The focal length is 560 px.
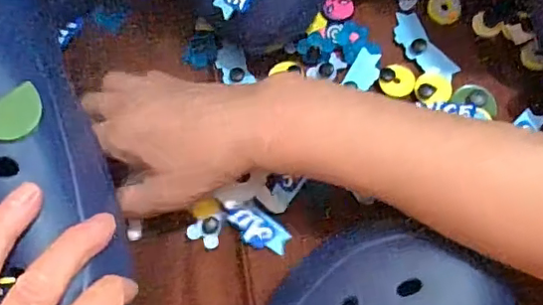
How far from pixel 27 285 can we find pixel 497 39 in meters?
0.328

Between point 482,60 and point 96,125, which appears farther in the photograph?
point 482,60

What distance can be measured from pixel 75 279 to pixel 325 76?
0.695 feet

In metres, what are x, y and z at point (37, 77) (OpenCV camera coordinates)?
(-0.113, -0.036, 0.276)

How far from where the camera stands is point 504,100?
14.77 inches

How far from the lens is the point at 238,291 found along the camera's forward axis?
34.4 centimetres

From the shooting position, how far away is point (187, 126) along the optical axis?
30.1 centimetres

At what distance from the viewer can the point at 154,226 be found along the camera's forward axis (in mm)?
362

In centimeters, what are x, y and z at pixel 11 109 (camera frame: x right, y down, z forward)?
(-11.6, -1.9, 25.6)

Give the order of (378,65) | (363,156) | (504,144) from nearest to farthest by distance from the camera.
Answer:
1. (504,144)
2. (363,156)
3. (378,65)

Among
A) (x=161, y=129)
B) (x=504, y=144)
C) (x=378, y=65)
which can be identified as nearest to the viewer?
(x=504, y=144)

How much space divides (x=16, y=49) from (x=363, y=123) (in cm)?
17.0

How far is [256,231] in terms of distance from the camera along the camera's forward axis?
349 mm

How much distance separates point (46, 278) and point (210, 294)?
0.125m

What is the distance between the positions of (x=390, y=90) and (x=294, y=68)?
0.221ft

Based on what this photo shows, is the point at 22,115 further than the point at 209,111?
No

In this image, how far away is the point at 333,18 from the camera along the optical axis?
0.400m

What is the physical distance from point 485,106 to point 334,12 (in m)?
0.125

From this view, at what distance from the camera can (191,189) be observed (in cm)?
31.4

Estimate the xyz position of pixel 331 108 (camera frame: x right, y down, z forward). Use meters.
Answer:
(0.030, -0.022, 0.278)

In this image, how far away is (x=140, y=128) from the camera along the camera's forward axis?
313 millimetres

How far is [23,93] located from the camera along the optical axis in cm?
25.9

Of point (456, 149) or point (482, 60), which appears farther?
point (482, 60)
